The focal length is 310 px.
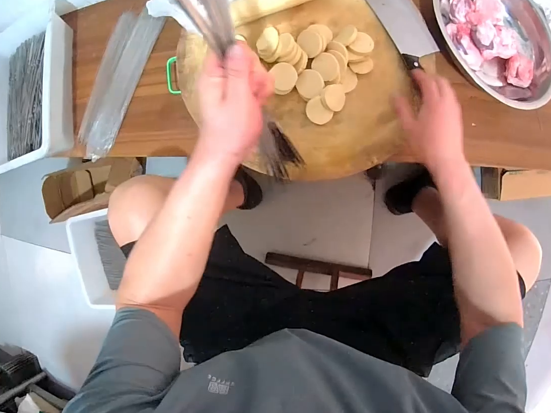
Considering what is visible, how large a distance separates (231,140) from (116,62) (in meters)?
0.491

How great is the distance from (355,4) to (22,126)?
82.4 cm

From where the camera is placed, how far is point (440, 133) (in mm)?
353

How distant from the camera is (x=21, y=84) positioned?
0.563 metres

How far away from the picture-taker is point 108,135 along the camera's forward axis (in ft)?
1.949

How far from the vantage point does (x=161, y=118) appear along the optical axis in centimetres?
60.0

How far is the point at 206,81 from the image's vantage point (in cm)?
25.6

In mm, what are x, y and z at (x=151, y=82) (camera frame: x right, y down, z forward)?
(-260, -264, 582)

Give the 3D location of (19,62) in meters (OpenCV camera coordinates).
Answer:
(-0.687, -0.387, 0.557)

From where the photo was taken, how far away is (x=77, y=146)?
0.612 m

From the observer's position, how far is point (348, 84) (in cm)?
46.1

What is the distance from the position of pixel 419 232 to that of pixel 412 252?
0.063 meters

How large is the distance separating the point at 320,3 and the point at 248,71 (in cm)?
34.5

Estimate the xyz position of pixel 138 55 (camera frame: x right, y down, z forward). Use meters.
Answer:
(-0.289, -0.328, 0.564)

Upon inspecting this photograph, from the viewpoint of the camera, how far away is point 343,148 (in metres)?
0.485

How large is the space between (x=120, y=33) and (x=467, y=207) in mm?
743

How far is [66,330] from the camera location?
1.251m

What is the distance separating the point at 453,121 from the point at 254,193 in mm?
570
